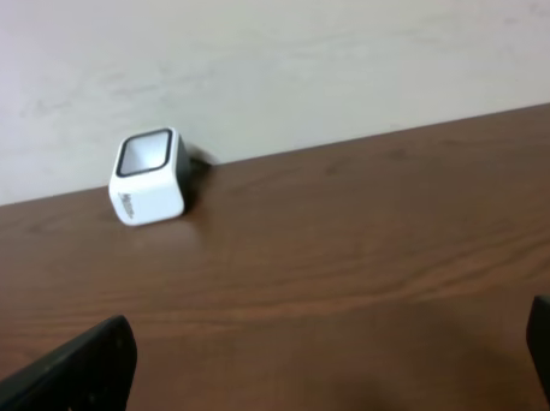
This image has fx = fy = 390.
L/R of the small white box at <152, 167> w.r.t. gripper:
left
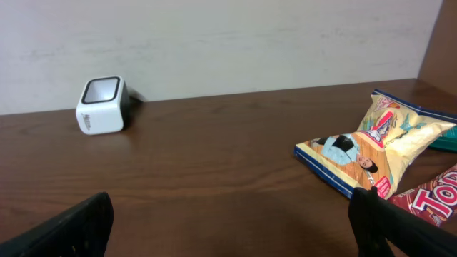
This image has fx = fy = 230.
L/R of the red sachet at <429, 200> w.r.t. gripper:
right
